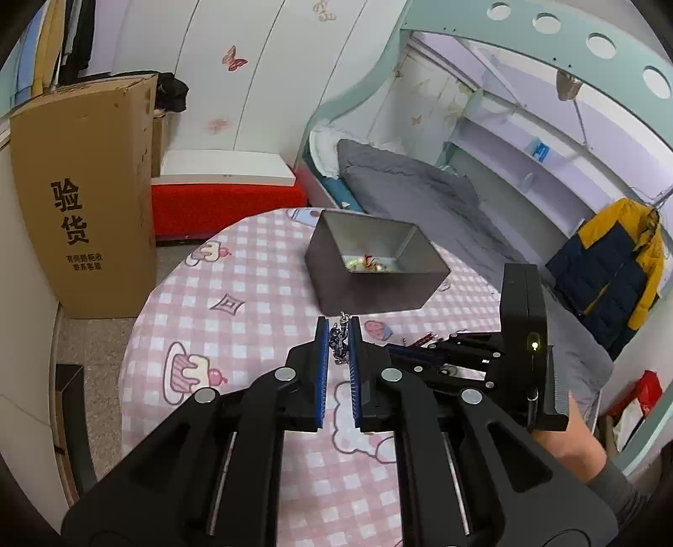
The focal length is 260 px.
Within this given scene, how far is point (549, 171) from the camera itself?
1126mm

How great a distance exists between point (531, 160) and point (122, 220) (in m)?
2.064

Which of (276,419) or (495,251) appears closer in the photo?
(276,419)

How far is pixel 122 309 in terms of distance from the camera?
716mm

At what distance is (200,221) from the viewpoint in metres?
1.035

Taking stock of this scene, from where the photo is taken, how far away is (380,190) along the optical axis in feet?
3.624

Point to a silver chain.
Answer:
[340,341]

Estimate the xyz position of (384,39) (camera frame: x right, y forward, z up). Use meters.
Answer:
(0.257, 1.046, 1.225)

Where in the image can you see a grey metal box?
[374, 269]

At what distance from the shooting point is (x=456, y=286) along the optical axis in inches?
15.42

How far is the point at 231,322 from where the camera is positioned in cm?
21.3

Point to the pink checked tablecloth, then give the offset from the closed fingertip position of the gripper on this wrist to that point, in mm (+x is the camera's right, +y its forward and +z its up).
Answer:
(236, 311), offset (-94, 94, -13)

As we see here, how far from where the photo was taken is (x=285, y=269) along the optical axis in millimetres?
288

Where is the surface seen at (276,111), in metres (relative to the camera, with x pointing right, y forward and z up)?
(-0.323, 1.178, 0.774)

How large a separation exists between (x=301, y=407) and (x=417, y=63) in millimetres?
1785

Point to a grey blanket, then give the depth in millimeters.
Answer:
[420, 189], 1298 millimeters

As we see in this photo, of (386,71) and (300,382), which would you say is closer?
(300,382)

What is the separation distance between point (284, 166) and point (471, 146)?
4.603ft

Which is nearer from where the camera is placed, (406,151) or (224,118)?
(224,118)

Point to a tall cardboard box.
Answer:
(88, 189)

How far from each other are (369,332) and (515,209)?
1697 mm

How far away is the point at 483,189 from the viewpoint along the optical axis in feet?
5.438
